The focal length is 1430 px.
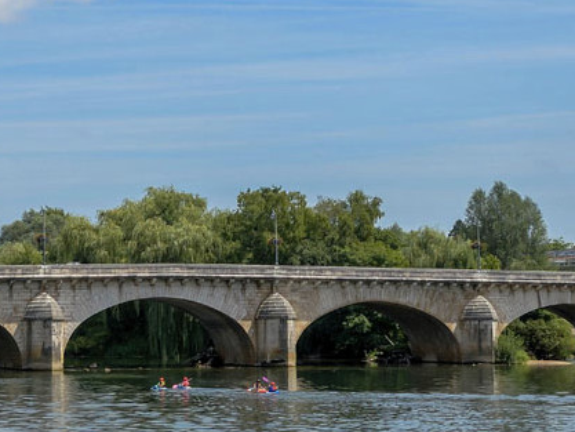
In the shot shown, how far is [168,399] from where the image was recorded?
184ft

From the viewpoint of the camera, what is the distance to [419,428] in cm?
4580

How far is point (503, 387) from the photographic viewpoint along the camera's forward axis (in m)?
64.9

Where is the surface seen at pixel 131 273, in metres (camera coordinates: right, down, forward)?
(-7.87, 2.94, 72.43)

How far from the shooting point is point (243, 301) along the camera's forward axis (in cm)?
7586

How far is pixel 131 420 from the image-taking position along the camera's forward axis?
47.3 meters

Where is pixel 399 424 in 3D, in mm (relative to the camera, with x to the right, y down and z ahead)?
(3562, 6732, 47085)

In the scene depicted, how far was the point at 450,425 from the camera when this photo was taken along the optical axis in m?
46.9

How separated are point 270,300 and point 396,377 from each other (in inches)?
325

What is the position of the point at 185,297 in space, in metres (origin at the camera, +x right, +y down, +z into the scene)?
(-5.28, 4.23, 74.45)

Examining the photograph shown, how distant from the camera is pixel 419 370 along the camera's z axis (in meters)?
77.7

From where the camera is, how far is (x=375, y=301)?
7890 centimetres

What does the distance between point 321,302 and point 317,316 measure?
81 centimetres

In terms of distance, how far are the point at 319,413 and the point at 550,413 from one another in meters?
8.08

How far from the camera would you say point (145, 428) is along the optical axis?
4448 centimetres

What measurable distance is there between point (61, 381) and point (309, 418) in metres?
19.6
